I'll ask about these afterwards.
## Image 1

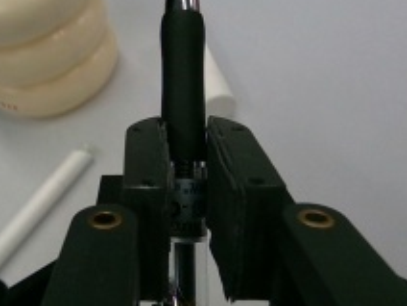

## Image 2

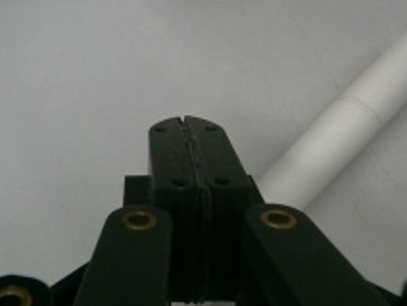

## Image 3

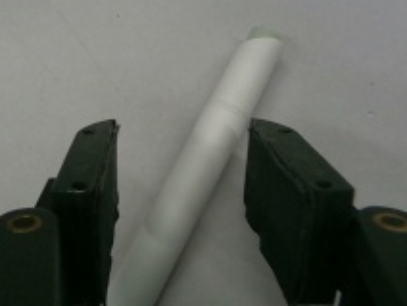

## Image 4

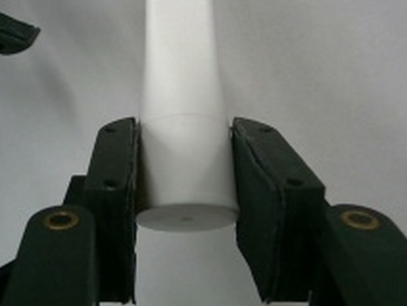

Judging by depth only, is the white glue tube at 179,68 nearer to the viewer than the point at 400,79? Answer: yes
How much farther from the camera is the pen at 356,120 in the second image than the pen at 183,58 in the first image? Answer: 2.6 centimeters
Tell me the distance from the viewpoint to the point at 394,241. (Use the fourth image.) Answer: approx. 6.8 centimeters
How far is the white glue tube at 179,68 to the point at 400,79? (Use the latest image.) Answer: approx. 10.3 centimeters
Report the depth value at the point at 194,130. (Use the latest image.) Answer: approx. 8.6 centimeters
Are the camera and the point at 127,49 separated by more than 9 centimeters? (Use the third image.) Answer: yes
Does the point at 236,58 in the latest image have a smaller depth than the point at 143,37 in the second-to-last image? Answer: no
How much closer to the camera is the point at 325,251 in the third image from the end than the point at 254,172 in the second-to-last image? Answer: 2.9 centimeters
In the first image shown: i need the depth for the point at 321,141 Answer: approx. 25.7 centimeters
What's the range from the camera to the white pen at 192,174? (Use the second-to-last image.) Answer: approx. 12.4 centimeters
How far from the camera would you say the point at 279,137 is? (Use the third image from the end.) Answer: approx. 12.1 centimeters
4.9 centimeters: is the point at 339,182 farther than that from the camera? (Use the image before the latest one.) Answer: yes
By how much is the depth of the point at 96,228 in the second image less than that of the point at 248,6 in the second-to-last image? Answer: 2.1 centimeters
